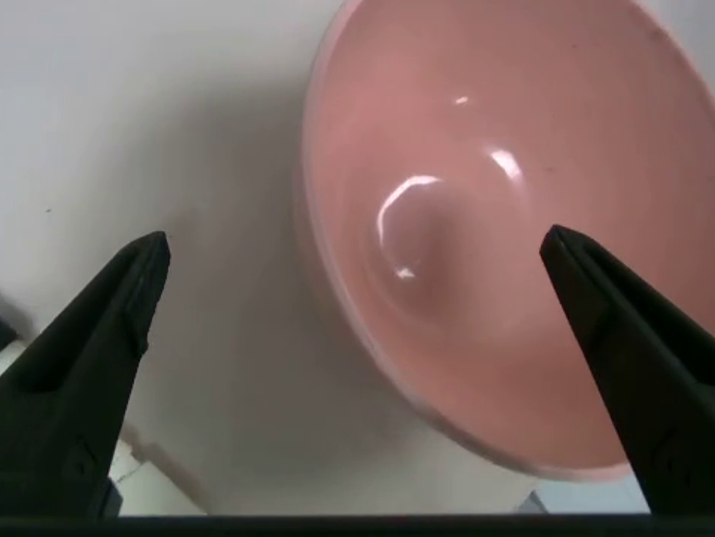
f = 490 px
(1) Determine the additional camera distance of the bowl at pixel 534,224 over the spot at pixel 644,410.
Solution: About 11.4 centimeters
(2) In this picture, how far from the camera is the spot at pixel 703,109?
Solution: About 16.1 centimeters
(3) Camera-to-spot at pixel 64,500 range?
Solution: About 6.7 centimeters
(4) Are the camera and the spot at pixel 105,282 less than 20 centimeters apart? Reply YES or NO.
Solution: YES
(5) Estimate the distance between the camera and the spot at pixel 107,284.
Solution: About 9.9 centimeters
